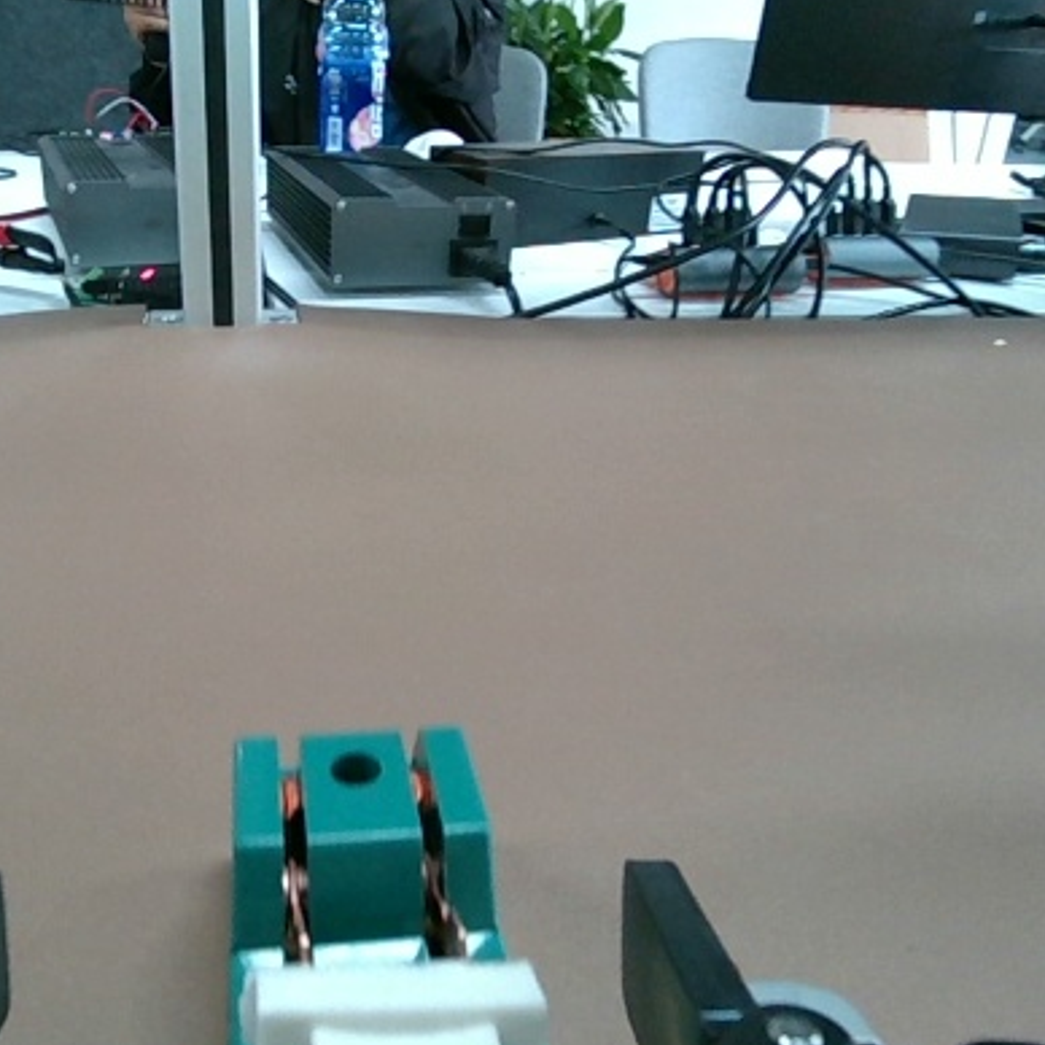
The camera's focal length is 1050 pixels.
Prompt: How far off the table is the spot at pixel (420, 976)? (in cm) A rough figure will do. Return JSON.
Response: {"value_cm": 5}

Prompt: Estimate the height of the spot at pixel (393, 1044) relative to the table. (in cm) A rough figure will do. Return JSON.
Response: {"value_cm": 5}

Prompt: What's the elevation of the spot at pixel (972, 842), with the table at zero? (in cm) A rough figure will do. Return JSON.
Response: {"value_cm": 0}

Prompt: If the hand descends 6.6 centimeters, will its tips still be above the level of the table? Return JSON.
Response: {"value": false}

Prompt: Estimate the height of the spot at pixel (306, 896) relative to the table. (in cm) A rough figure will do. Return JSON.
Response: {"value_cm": 4}

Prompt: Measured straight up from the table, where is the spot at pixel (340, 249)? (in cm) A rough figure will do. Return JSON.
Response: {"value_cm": 2}

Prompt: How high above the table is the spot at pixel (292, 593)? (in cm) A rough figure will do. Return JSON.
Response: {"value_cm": 0}

